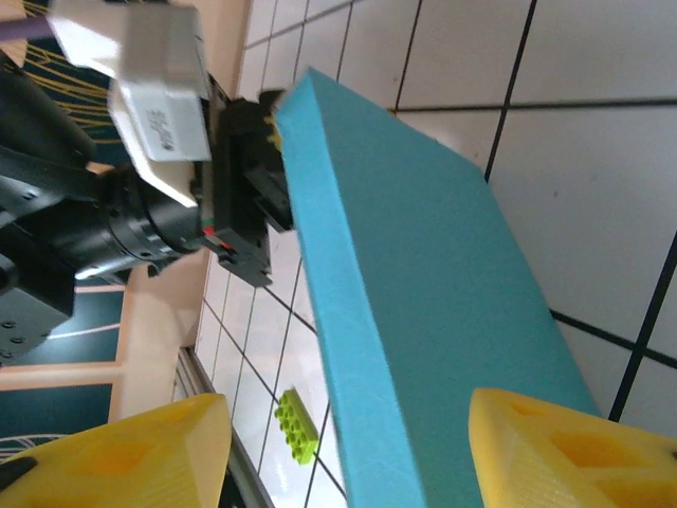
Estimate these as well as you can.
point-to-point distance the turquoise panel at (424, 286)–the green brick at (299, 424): 290mm
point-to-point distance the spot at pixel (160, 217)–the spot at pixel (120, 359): 665mm
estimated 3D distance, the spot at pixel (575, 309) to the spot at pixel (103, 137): 699mm
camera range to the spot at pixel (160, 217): 214mm
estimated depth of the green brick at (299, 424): 384mm
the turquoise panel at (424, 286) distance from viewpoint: 141mm
